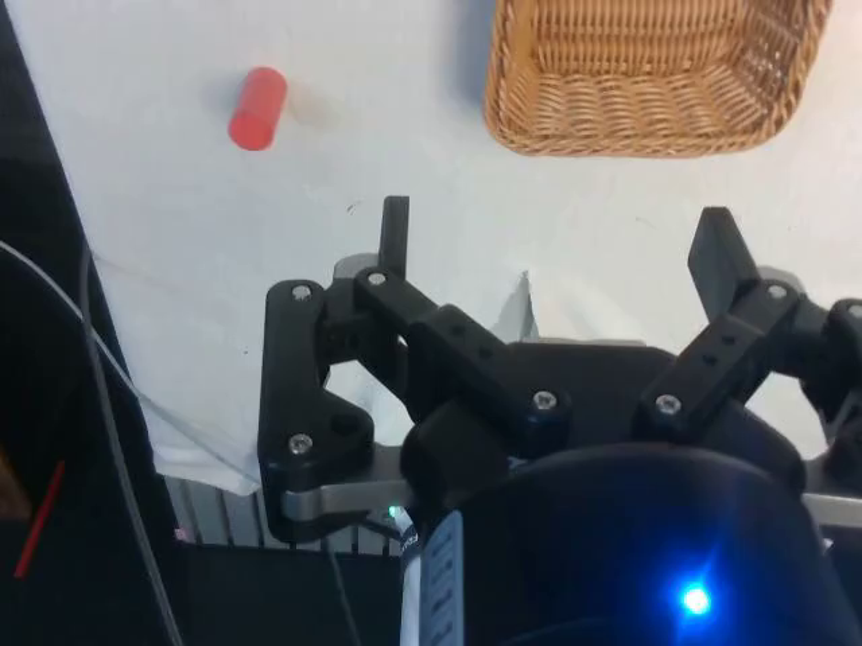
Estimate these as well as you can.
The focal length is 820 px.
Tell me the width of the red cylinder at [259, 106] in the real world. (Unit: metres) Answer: 0.030 metres or so.
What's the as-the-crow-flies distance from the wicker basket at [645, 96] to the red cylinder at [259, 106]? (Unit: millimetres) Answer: Looks like 255 millimetres.
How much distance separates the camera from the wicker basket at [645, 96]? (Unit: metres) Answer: 0.546 metres, roughly.
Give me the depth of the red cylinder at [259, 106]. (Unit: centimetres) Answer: Roughly 53.7 centimetres.
